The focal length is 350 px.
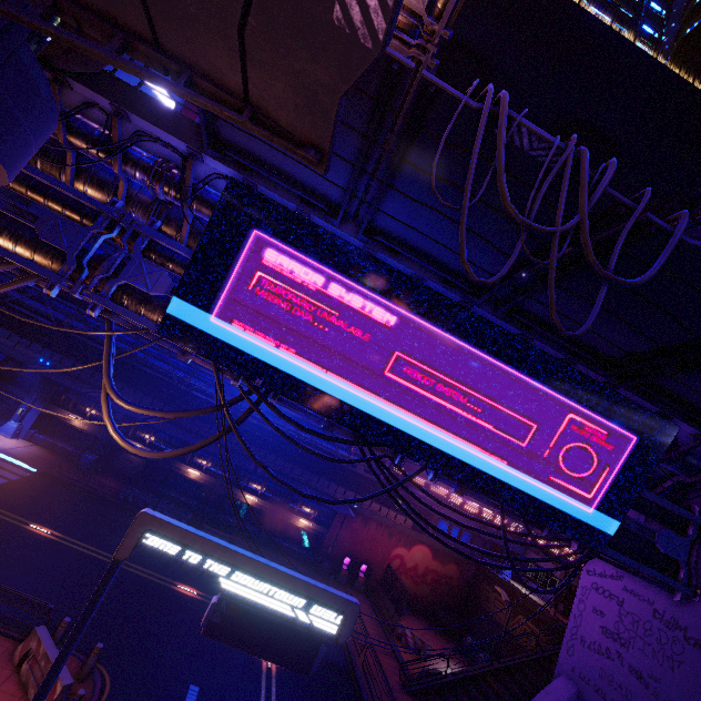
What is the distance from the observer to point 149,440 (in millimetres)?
28998

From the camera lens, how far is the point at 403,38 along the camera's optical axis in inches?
493

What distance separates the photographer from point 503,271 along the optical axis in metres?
4.78

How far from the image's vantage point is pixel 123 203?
9575 millimetres

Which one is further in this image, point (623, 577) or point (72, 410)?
point (72, 410)

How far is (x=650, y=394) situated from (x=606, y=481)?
2.85 meters

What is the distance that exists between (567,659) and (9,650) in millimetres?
19434

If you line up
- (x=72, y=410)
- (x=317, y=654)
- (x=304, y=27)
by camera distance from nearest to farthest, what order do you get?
1. (x=304, y=27)
2. (x=317, y=654)
3. (x=72, y=410)

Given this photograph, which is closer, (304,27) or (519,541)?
(304,27)

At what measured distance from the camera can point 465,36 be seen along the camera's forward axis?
53.2 metres

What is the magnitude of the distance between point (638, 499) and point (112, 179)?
19.1 metres

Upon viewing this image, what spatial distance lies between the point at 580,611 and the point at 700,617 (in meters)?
4.19

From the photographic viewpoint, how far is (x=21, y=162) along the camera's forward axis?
5785 millimetres

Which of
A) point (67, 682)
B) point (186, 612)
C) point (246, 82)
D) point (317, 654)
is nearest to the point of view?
point (246, 82)

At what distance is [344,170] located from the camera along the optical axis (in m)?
7.93

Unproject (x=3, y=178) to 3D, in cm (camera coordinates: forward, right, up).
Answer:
(573, -560, 279)

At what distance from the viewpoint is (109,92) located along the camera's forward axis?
8.54 meters

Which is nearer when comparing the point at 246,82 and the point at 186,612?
the point at 246,82

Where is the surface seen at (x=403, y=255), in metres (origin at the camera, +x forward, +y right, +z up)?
(9.47, 1.41, 2.53)

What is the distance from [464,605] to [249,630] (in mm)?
31790

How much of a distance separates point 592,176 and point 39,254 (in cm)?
1255

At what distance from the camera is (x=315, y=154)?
3244 millimetres

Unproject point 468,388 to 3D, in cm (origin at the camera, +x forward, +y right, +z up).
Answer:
(971, 324, -105)
